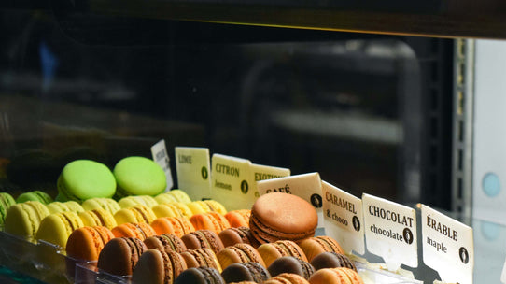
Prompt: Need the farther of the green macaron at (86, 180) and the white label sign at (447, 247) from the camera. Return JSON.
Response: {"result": "green macaron"}

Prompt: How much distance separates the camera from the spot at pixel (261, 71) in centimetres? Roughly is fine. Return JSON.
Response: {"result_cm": 126}

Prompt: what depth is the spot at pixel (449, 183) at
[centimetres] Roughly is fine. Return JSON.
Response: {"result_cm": 138}

